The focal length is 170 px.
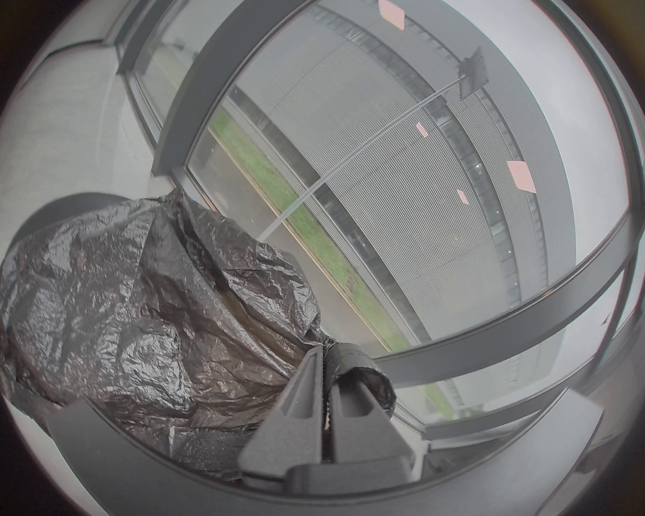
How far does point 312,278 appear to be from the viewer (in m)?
0.740
